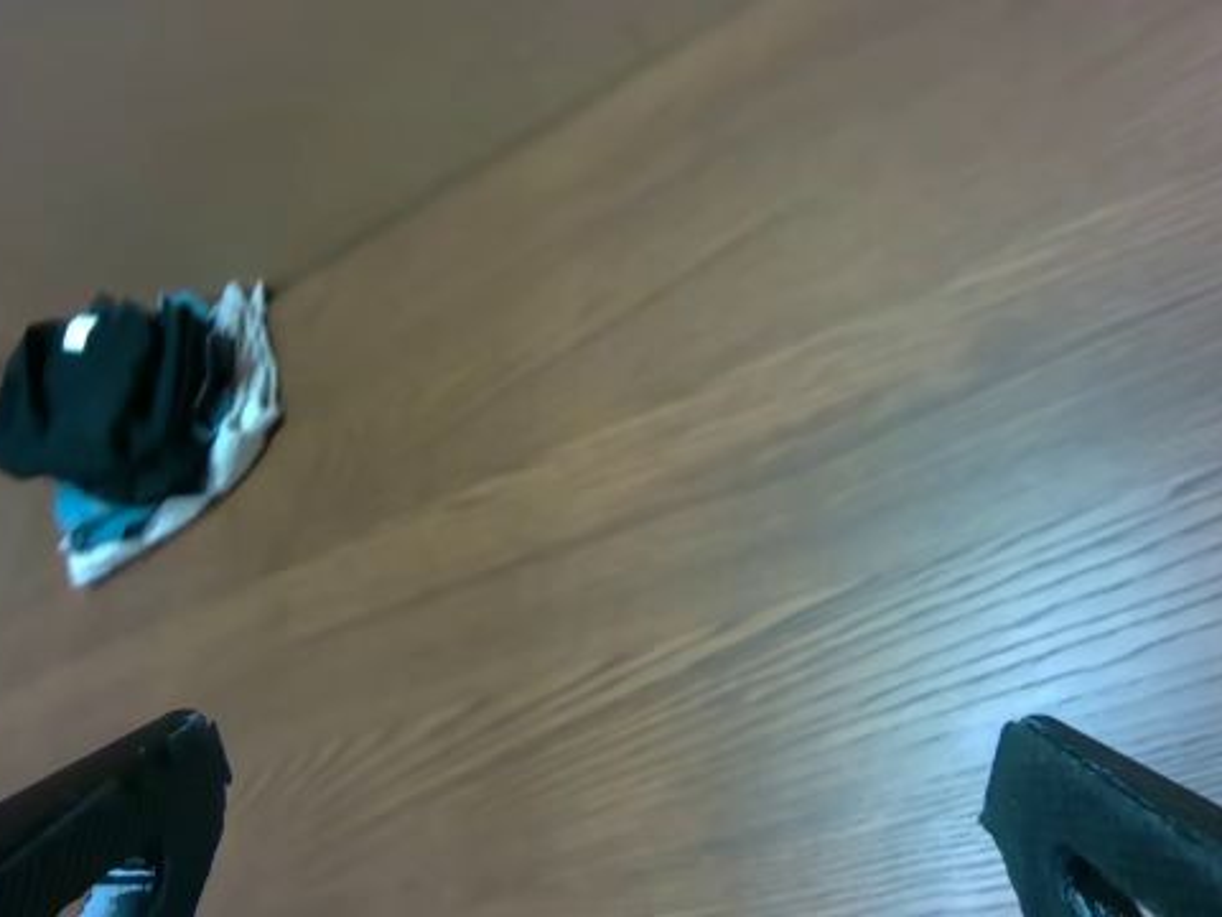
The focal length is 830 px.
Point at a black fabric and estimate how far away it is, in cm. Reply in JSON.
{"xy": [100, 411], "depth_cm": 74.3}
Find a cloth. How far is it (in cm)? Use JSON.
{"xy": [248, 421], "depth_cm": 79.5}
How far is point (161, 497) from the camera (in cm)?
79.8
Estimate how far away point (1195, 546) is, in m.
0.362
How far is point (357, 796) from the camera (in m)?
0.558
